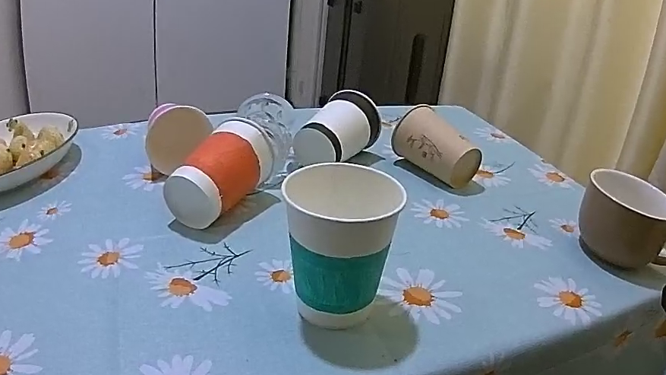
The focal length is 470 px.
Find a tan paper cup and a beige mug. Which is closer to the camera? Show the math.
Tan paper cup: at (437, 147), depth ≈ 48.7 cm
Beige mug: at (630, 219), depth ≈ 36.7 cm
Comparison: 36.7 < 48.7
Closer: beige mug
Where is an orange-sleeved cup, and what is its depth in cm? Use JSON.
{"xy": [220, 176], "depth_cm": 37.3}
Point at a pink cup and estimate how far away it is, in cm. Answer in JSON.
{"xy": [176, 134], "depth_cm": 44.4}
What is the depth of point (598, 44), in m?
0.940
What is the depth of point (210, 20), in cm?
148.0
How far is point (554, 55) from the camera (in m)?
1.114
